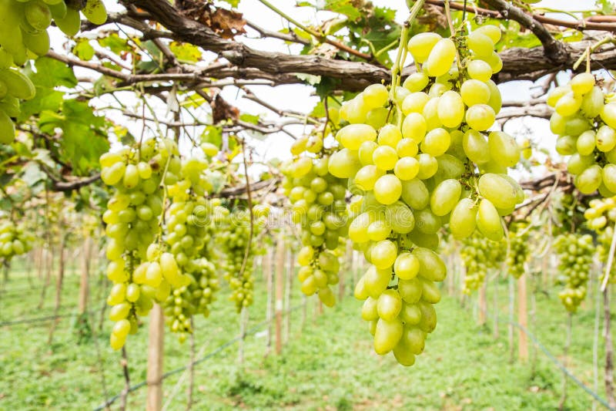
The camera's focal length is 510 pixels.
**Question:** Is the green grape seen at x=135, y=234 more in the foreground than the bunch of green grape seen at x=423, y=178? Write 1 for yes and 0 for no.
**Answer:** 0

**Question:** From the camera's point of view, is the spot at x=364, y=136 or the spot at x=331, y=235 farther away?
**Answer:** the spot at x=331, y=235

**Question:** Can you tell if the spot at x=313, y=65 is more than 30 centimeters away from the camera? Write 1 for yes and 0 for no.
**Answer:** 1

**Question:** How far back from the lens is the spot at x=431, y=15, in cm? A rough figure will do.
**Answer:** 64 centimeters

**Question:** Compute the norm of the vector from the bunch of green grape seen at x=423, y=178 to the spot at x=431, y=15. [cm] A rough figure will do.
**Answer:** 32 centimeters

